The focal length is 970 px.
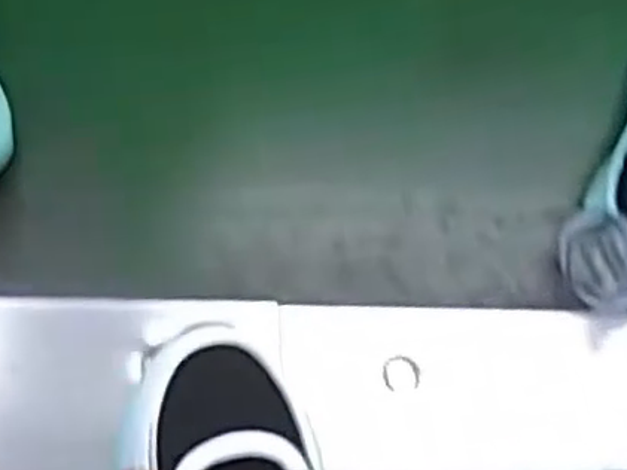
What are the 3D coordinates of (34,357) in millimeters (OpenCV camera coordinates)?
(-127, 57, 430)

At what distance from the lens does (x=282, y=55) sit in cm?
66.3

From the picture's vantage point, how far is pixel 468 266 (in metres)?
0.495

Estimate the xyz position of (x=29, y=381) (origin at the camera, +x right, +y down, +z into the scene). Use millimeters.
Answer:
(-129, 67, 427)

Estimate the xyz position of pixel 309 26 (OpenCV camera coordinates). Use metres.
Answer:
(-0.004, -0.141, 0.658)

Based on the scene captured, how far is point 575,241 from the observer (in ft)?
1.592

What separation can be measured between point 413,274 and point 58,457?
0.191 metres

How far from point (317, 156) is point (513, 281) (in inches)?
8.20

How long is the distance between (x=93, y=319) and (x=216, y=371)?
6.8 centimetres

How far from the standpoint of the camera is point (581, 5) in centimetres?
60.2

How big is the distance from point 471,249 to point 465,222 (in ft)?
0.046

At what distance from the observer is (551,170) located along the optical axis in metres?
0.613

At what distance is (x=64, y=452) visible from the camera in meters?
0.422

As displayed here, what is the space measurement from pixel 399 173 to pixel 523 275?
175 millimetres

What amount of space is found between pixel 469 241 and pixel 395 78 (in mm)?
187

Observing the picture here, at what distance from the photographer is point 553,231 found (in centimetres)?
50.3

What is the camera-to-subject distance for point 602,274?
47.9 centimetres

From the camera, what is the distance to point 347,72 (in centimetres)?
65.8
